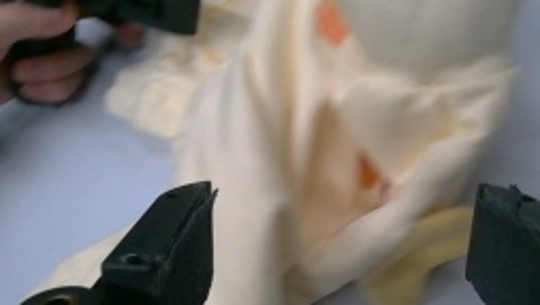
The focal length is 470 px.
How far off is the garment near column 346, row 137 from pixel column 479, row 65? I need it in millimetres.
approximately 46 mm
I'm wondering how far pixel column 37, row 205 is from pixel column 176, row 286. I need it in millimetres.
approximately 243 mm
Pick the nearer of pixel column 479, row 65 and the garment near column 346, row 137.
pixel column 479, row 65
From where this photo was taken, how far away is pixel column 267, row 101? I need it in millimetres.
approximately 155 mm
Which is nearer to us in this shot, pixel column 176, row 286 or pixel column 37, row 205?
pixel column 176, row 286
